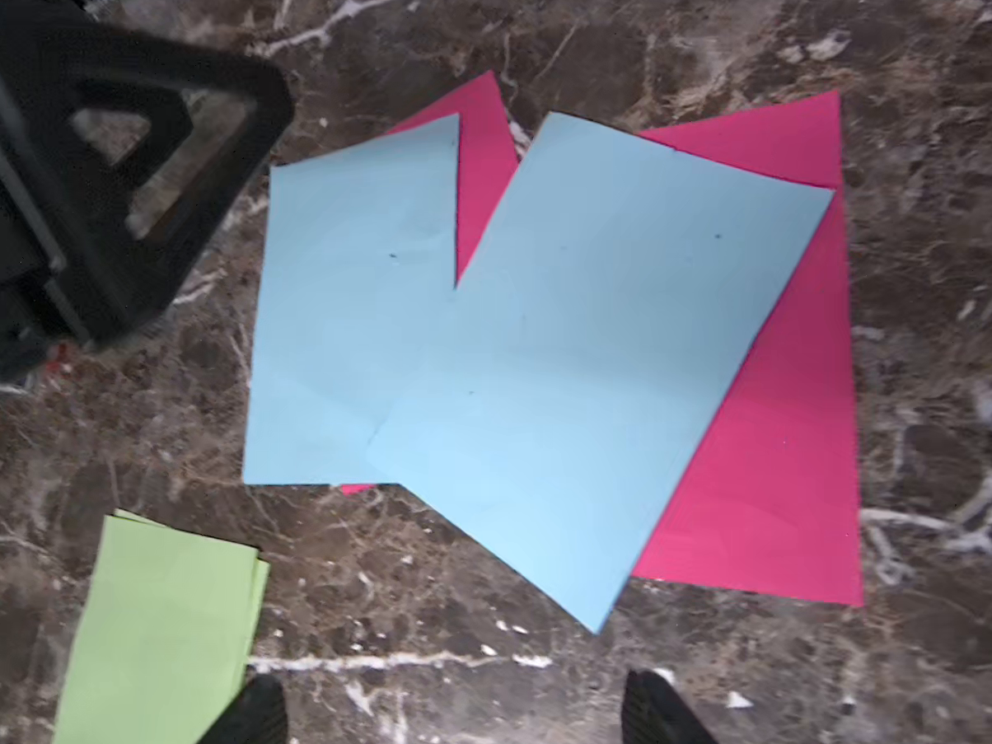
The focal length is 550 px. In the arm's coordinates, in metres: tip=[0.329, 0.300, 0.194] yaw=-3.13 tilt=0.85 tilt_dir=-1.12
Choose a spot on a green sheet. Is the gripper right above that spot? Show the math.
Green sheet: at (161, 648)
Going straight down, the gripper lands at: (619, 607)
Offset right in the picture: about -0.285 m
Offset up in the picture: about -0.035 m
Picture right, in the arm's axes = (cos(yaw), sin(yaw)) = (cos(-3.13), sin(-3.13)) = (-1.000, -0.012)
Picture up, in the arm's axes = (-sin(yaw), cos(yaw)) = (0.012, -1.000)
Move = offset right * picture right + offset up * picture up = -0.285 * (-1.000, -0.012) + (-0.035) * (0.012, -1.000) = (0.285, 0.038) m
Goal = tip + move = (0.329, 0.300) + (0.285, 0.038) = (0.614, 0.338) m
Distance to move = sqrt(0.285^2 + 0.038^2) = 0.288 m
Lined up (within 0.02 m)? 0.288 >= 0.02, so no
